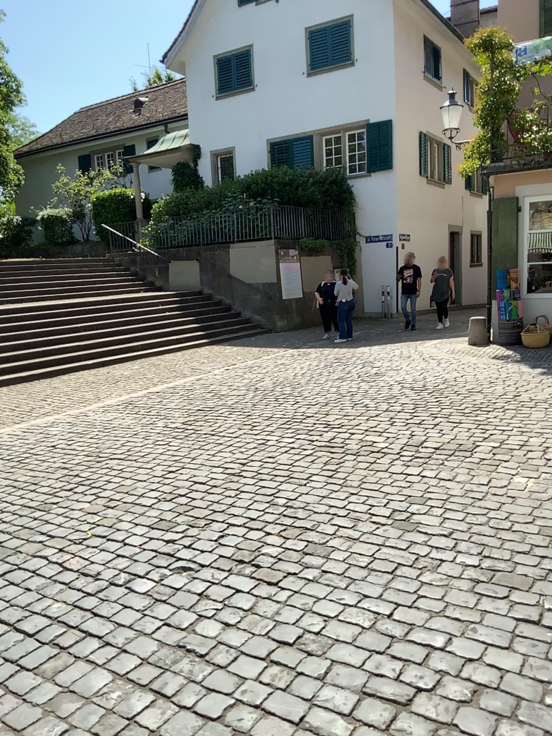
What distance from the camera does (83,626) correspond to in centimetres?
287

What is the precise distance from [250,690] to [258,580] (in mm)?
814

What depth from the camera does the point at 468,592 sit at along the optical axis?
2.88 m

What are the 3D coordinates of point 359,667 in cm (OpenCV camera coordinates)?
(33, 120, 242)

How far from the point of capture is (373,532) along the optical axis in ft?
11.7

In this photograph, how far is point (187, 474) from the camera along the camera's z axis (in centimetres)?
475

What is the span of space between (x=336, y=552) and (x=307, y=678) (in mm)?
1046

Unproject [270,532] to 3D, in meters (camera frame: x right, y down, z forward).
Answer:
(-0.04, 0.99, 3.66)

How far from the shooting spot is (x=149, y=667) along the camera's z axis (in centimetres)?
255

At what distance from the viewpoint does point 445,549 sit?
3309 millimetres

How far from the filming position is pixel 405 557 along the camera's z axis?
3252 mm

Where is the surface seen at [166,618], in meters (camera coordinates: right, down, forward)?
(-0.52, 1.19, 2.87)

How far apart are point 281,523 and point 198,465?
1.34 m

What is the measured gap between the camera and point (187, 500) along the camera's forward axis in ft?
13.9

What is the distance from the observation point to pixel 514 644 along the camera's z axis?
8.13 feet
